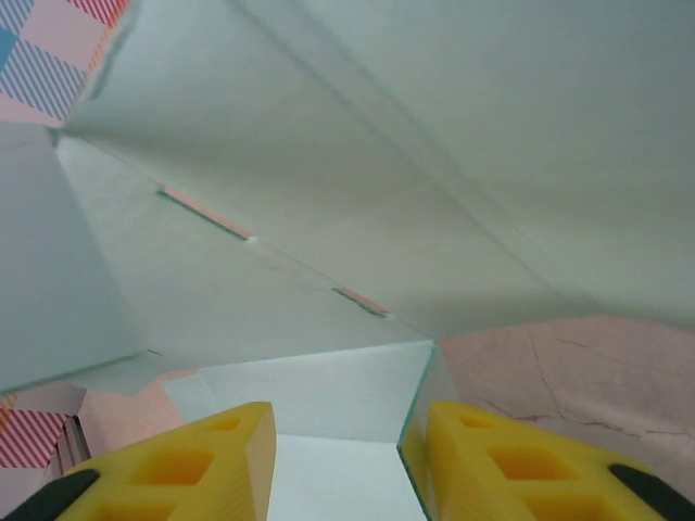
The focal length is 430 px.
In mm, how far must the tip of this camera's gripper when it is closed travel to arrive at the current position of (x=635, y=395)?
104

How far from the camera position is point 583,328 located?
15.5 cm

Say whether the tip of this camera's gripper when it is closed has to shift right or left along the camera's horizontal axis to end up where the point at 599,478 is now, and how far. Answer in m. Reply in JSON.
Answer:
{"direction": "right", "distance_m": 0.034}

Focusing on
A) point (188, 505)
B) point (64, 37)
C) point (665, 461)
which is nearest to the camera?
point (188, 505)

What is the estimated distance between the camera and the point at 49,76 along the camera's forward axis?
25.02 inches

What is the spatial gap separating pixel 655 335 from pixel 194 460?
0.474 feet

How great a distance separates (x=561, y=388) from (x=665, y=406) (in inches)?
1.21

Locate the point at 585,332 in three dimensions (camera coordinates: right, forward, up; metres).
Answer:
(0.089, 0.154, -0.026)

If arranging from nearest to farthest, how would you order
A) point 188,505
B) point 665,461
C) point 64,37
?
point 188,505 < point 665,461 < point 64,37

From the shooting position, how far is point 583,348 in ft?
0.502

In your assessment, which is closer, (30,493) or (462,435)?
(462,435)

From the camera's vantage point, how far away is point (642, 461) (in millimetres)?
130

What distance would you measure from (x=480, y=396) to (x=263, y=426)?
121 millimetres

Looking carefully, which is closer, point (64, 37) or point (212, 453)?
point (212, 453)

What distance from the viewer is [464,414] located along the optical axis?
81 millimetres

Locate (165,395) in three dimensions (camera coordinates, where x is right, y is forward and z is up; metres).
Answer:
(-0.174, 0.418, -0.132)

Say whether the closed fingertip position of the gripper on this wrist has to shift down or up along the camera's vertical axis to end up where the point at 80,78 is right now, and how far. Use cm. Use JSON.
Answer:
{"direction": "up", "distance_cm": 32.2}

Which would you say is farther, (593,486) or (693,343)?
(693,343)

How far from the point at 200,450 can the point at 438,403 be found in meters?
0.046

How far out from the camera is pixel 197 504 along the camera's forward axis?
5.5 cm

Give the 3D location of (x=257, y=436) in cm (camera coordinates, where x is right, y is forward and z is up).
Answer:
(-1.6, 7.9, -3.2)

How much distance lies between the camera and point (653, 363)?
0.136 meters

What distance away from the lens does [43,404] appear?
0.658 meters

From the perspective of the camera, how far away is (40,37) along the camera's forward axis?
0.627m

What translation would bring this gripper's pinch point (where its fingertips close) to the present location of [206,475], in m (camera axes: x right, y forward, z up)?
(-0.021, -0.031, 0.004)

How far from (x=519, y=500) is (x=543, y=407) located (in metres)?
0.116
